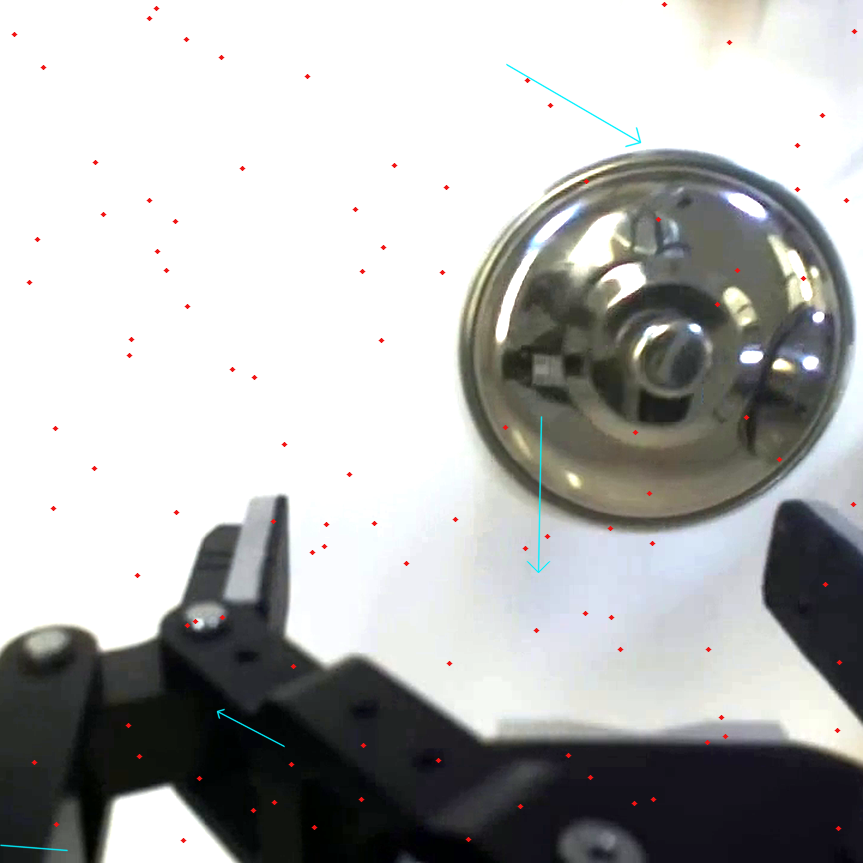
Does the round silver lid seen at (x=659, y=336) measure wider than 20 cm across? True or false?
False
